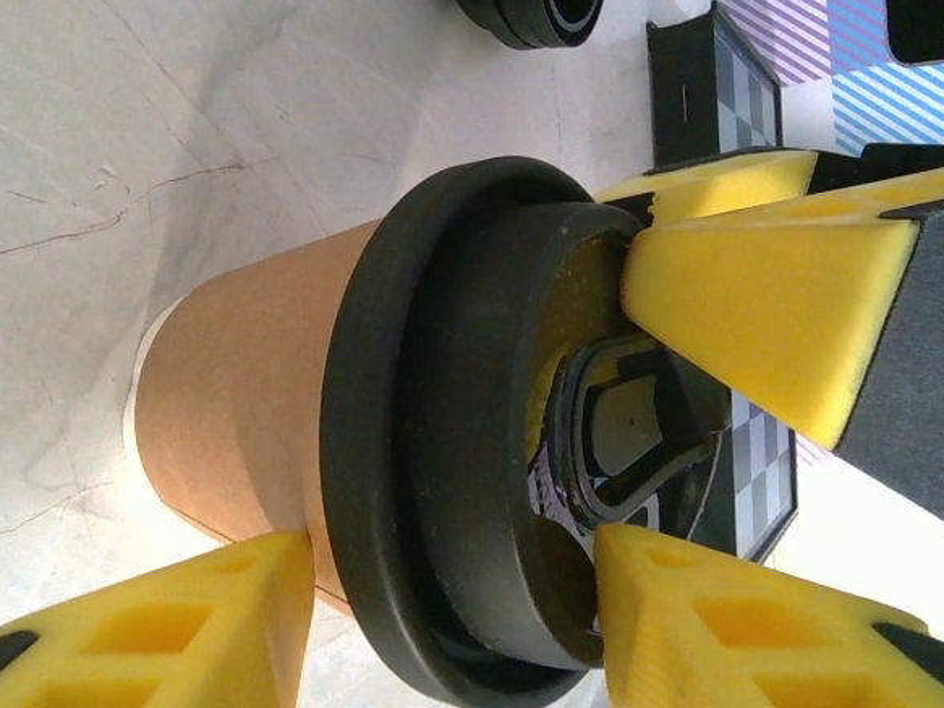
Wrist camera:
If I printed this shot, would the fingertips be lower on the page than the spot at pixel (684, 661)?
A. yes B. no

B. no

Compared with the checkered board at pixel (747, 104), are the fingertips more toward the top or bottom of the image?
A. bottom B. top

A. bottom

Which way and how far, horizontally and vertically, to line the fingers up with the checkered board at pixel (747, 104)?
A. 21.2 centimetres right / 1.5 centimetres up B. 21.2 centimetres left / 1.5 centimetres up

A. 21.2 centimetres right / 1.5 centimetres up

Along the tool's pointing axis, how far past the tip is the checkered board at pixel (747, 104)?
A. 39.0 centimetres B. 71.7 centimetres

A. 39.0 centimetres

